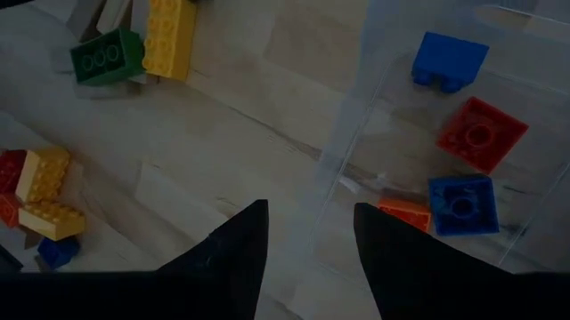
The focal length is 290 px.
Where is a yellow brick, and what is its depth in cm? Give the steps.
Location: (173, 58)
Edge pixels: (147, 35), (192, 41)
Span in the image = √((192 − 147)² + (41 − 35)²) = 45 px
True span ≈ 3.7 cm
Distance = focal length × true span / span in the image = 290 × 3.7 / 45 = 23.8 cm
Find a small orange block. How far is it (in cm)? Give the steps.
Location: (11, 205)
Edge pixels: (10, 194), (10, 227)
Span in the image = 227 − 194 = 33 px
True span ≈ 4.2 cm
Distance = focal length × true span / span in the image = 290 × 4.2 / 33 = 36.9 cm
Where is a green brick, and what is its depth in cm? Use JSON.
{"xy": [108, 57], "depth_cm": 23.7}
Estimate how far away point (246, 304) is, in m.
0.074
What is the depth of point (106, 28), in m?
0.268
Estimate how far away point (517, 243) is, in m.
0.182
